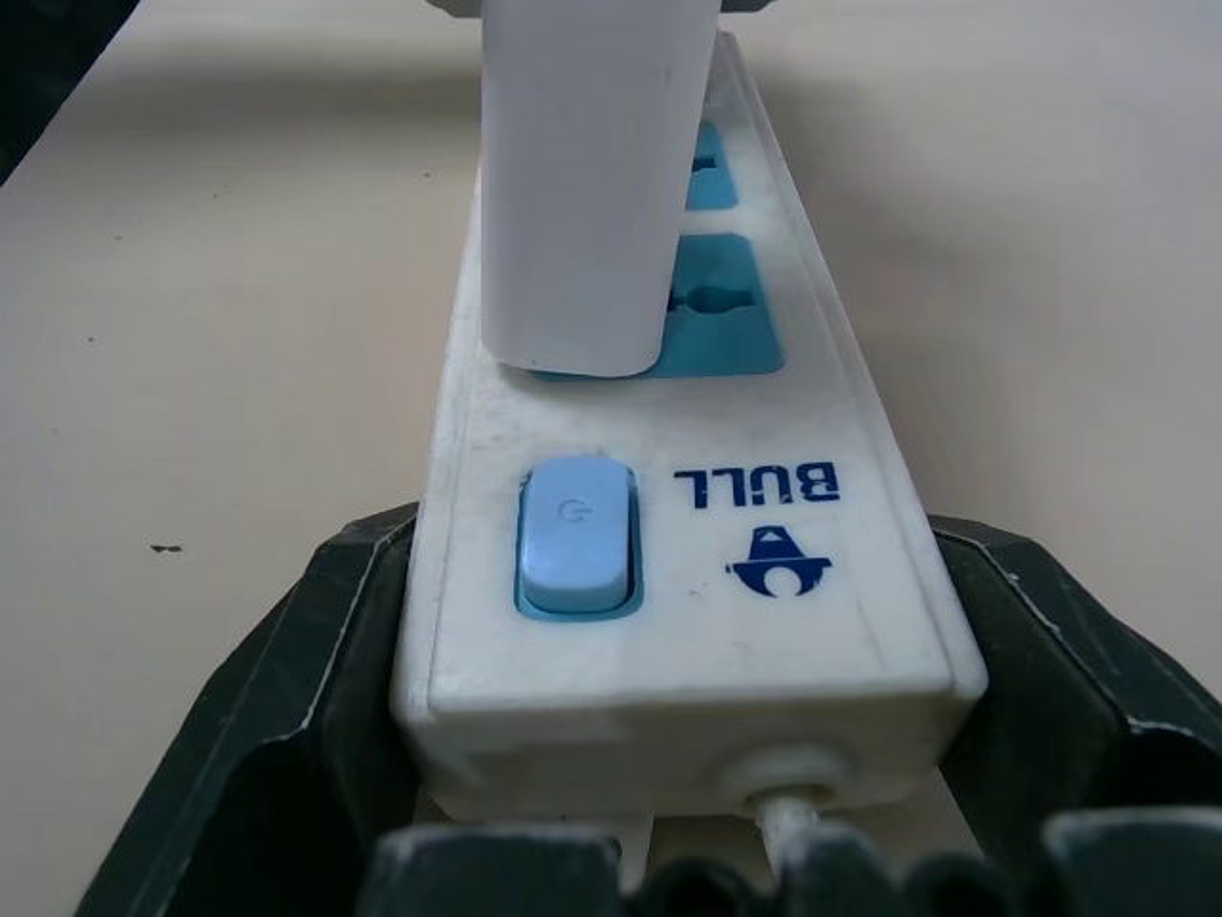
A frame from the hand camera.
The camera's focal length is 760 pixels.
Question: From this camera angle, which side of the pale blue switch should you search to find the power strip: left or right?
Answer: right

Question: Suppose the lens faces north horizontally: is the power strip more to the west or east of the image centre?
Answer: east

